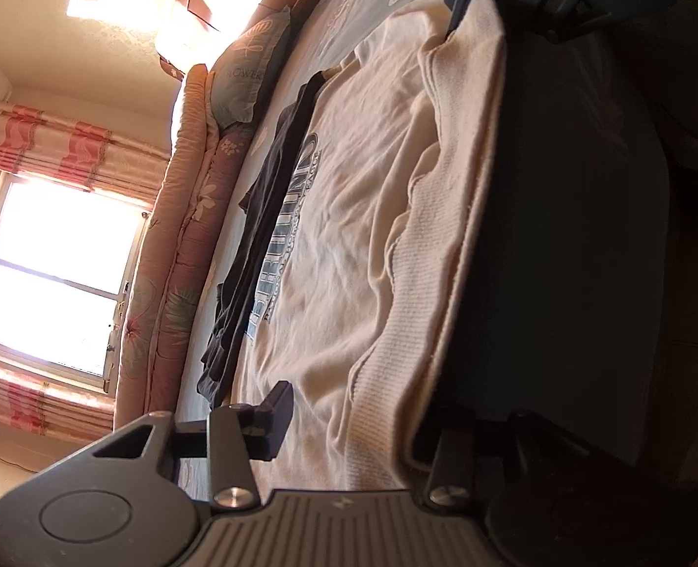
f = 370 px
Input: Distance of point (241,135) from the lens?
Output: That's 1.03 m.
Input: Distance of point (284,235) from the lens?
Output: That's 0.36 m.
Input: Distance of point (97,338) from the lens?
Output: That's 2.26 m.
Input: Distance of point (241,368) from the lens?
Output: That's 0.37 m.
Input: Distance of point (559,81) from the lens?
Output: That's 0.13 m.
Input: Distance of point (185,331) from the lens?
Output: That's 1.01 m.
